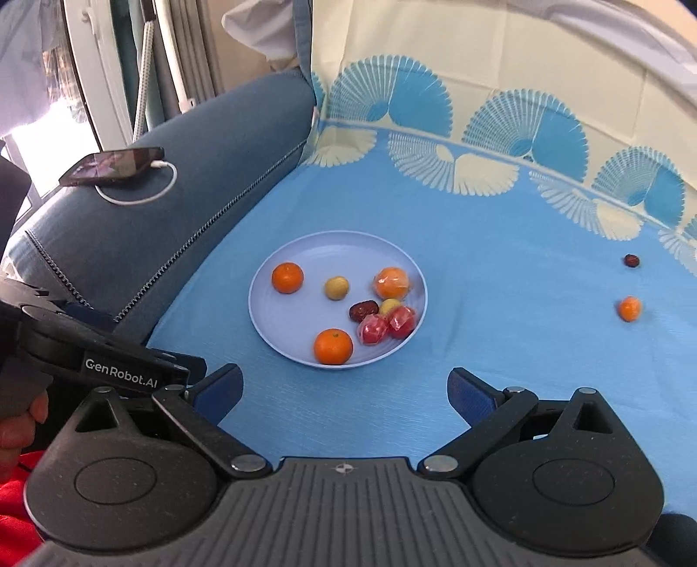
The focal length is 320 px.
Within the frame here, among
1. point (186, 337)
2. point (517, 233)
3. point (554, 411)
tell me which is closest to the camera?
point (554, 411)

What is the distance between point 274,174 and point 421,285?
1.165ft

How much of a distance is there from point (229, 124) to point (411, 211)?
32.7 cm

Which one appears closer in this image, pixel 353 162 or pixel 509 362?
pixel 509 362

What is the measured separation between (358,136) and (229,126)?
0.959ft

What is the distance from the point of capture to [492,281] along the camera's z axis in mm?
395

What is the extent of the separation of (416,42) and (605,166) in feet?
1.525

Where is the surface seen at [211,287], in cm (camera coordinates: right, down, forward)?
(-16.6, -0.6, 38.2)

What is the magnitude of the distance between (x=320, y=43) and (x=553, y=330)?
0.699m

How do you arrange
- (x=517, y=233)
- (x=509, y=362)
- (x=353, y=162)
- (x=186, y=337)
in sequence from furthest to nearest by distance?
(x=353, y=162)
(x=517, y=233)
(x=186, y=337)
(x=509, y=362)

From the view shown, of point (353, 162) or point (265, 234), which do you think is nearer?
point (265, 234)

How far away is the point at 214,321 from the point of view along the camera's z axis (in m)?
0.357

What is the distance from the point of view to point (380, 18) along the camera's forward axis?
483 mm

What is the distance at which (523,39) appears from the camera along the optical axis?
1.340ft

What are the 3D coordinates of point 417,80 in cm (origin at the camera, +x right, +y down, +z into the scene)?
(14.4, -42.5, 54.2)

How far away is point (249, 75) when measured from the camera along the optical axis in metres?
0.862

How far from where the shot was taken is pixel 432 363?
1.057 ft

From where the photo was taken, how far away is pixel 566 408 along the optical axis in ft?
0.233

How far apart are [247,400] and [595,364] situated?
0.395 meters

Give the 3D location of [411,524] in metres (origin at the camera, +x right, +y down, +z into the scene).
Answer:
(0.011, 0.037, 0.042)

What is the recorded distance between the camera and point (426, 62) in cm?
51.3

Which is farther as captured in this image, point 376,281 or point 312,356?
point 376,281

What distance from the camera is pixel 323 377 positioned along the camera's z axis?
314 mm
